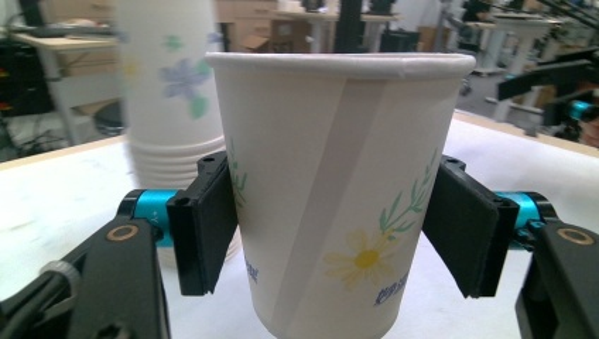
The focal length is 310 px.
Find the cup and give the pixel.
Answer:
(332, 175)

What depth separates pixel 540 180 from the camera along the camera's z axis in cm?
38.2

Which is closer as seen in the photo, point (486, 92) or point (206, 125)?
point (206, 125)

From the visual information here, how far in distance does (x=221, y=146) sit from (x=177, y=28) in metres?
0.07

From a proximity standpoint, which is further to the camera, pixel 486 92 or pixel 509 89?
pixel 486 92

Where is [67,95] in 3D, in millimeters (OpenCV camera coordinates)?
(-1145, -364, 1496)

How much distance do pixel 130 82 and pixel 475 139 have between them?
50.0 cm

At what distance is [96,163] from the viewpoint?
364 millimetres

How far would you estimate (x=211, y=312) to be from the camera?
7.87 inches

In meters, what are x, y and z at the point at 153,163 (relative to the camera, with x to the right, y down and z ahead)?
(-0.088, -0.004, 0.183)

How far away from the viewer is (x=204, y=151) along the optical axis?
187 mm

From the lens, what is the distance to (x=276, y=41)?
2536 millimetres

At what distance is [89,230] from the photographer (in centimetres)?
26.2

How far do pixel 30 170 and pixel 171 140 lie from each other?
11.20 inches

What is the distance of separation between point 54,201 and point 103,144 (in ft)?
0.44

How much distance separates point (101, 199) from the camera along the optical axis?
0.30 meters

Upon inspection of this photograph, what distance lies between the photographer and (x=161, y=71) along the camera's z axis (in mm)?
162

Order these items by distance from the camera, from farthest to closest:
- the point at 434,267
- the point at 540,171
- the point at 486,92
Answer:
the point at 486,92 > the point at 540,171 > the point at 434,267
